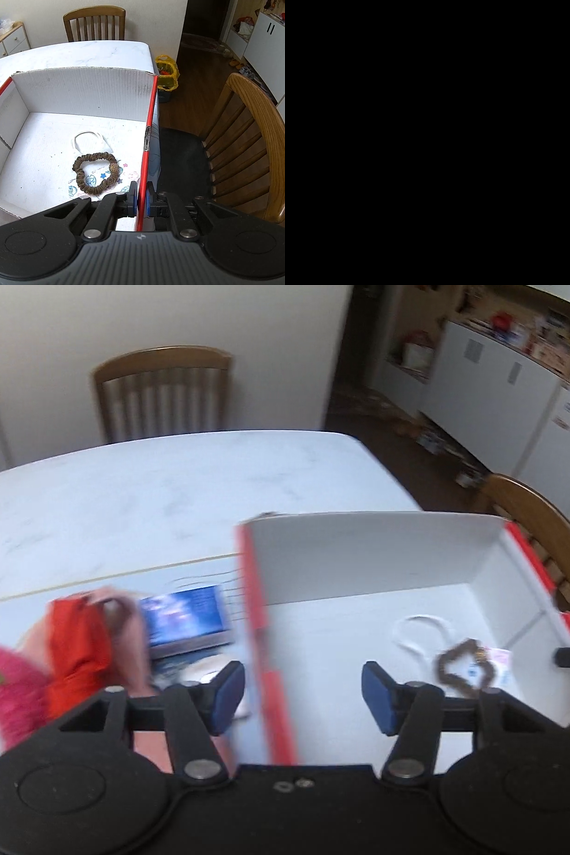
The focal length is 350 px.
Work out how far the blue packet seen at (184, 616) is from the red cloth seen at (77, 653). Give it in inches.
As the crow flies, the blue packet seen at (184, 616) to the red cloth seen at (77, 653) is 4.0 in.
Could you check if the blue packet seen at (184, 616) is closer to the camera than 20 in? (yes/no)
yes
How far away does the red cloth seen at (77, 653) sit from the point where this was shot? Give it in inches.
The red cloth seen at (77, 653) is at a depth of 7.4 in.
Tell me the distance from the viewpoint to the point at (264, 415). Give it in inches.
From where the picture was taken, the point at (264, 415) is about 46.3 in away.
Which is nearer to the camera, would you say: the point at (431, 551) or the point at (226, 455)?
In this photo, of the point at (431, 551) and the point at (226, 455), the one closer to the camera is the point at (431, 551).
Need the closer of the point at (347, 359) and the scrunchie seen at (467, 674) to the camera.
Of the scrunchie seen at (467, 674) and the point at (347, 359), the one nearer the lens is the scrunchie seen at (467, 674).
